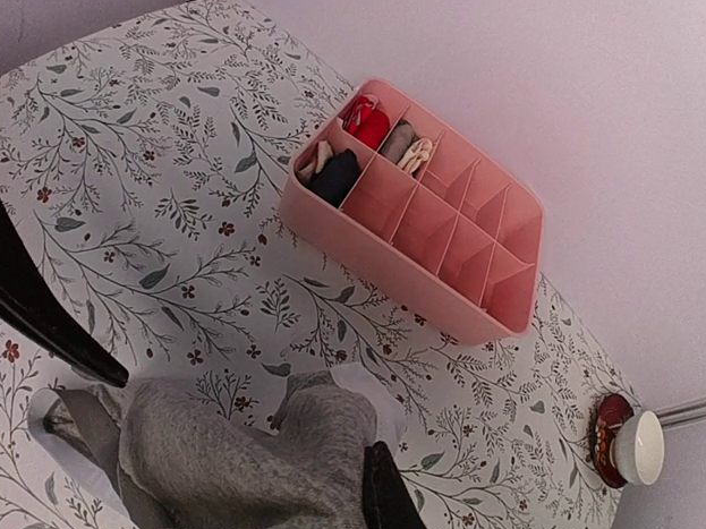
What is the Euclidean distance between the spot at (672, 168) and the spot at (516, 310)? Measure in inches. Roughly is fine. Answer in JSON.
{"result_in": 11}
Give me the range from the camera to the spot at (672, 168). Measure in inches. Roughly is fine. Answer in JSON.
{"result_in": 14}
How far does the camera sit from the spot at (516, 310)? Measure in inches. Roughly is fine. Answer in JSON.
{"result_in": 16}
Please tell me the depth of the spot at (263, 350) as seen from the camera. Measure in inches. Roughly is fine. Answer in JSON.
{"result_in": 14}
